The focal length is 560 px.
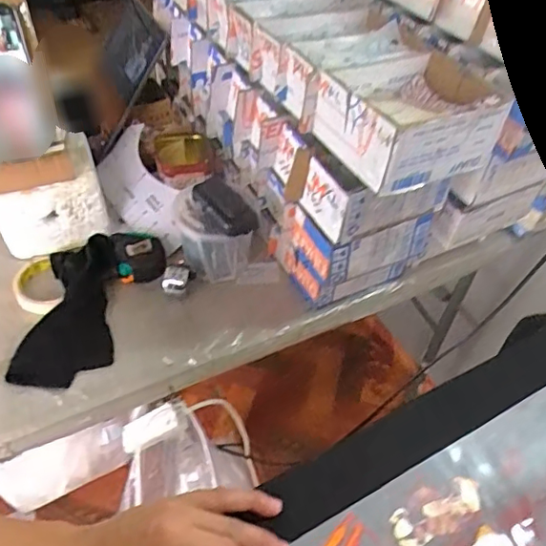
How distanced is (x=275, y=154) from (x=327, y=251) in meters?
0.146

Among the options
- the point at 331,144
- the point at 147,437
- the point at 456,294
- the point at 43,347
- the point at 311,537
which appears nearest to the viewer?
the point at 311,537

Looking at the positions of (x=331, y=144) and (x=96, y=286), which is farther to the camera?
(x=96, y=286)

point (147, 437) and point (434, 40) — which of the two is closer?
point (434, 40)

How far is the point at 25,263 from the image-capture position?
80.6 cm

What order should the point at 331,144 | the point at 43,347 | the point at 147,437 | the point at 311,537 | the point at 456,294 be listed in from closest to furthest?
the point at 311,537 → the point at 331,144 → the point at 43,347 → the point at 147,437 → the point at 456,294

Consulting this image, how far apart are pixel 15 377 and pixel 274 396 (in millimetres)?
1046

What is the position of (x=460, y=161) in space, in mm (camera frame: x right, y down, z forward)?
(197, -117, 582)

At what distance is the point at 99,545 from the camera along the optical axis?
0.387 metres

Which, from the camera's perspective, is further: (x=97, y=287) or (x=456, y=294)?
(x=456, y=294)

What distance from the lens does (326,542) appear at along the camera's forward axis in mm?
437

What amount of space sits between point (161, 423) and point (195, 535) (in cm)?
37.7

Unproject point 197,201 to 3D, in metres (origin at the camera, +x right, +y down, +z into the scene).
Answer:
(-0.105, -0.099, 0.770)

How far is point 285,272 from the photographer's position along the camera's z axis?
2.675 feet

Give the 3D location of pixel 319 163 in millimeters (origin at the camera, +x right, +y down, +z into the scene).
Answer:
(52, -123, 627)

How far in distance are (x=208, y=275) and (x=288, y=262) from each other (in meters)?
0.126

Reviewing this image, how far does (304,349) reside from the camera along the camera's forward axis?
1666 millimetres

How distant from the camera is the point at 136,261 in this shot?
2.596ft

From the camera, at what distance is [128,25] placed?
1.040m

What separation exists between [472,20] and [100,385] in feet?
1.977

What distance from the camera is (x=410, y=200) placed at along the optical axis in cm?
64.2

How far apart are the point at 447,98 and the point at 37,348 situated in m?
0.574

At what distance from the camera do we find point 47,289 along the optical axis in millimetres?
782
